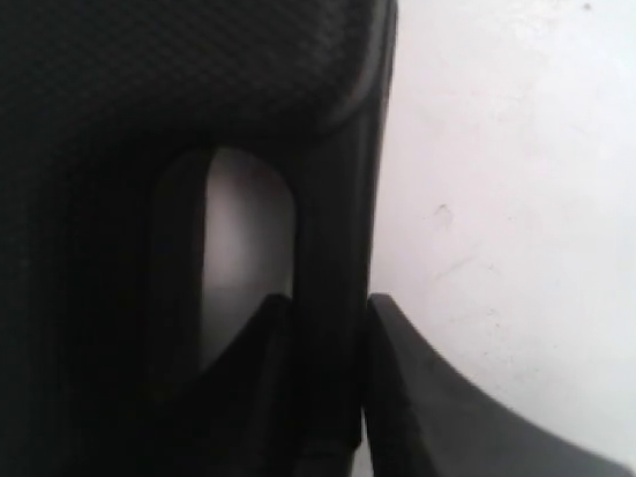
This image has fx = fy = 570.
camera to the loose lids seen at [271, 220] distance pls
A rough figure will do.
The camera can't see the loose lids from here.
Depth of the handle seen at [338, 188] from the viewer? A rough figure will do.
Approximately 9 cm
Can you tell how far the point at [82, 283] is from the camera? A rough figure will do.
Approximately 8 cm
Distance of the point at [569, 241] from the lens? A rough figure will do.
Approximately 13 cm
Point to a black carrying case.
[161, 51]
